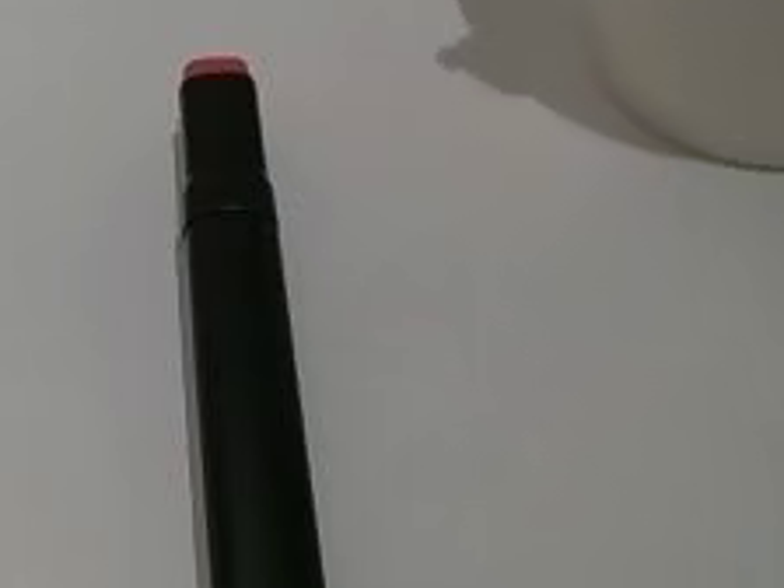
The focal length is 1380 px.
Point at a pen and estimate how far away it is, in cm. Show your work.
Pixel: (239, 393)
Edge pixels: (196, 522), (314, 509)
Size in pixels = √((314 − 196)² + (522 − 509)²) = 119 px
Actual size ≈ 1.6 cm
Depth = focal length × actual size ÷ size in pixels = 1380 × 1.6 ÷ 119 = 18.6 cm
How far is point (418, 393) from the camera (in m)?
0.223
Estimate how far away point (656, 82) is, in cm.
24.6
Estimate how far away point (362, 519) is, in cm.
20.9
